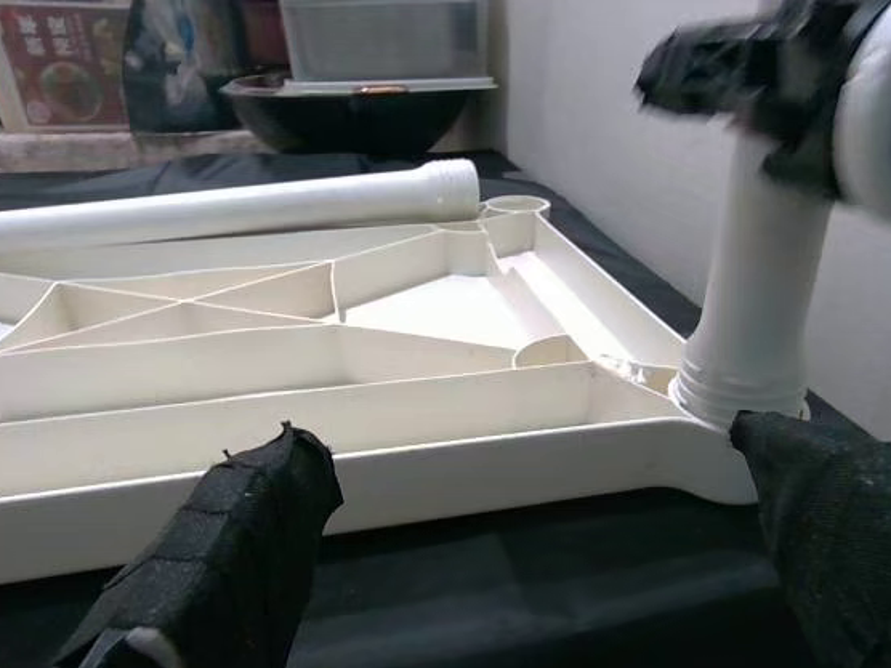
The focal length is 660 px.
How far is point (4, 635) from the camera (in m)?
0.21
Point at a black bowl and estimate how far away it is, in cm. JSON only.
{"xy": [387, 120], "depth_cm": 85.7}
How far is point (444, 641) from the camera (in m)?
0.21
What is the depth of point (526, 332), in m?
0.39
